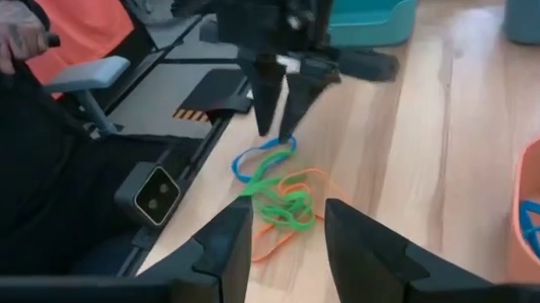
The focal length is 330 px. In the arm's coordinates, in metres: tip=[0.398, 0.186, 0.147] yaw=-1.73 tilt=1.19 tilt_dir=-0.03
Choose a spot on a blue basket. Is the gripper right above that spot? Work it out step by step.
Blue basket: at (366, 28)
Where the gripper would land: below the image
Error right in the image ≈ 0.090 m
Error up in the image ≈ 0.325 m
Image right, in the arm's axes = (cos(yaw), sin(yaw)) = (cos(-1.73), sin(-1.73)) = (-0.159, -0.987)
Image up, in the arm's axes = (-sin(yaw), cos(yaw)) = (0.987, -0.159)
Move = error right × image right + error up × image up = 0.090 × (-0.159, -0.987) + 0.325 × (0.987, -0.159) = (0.306, -0.141) m
Goal = tip + move = (0.398, 0.186) + (0.306, -0.141) = (0.704, 0.045) m
Distance to move = √(0.306² + (-0.141)²) = 0.337 m
Lined up (within 0.02 m)? 0.337 ≥ 0.02, so no
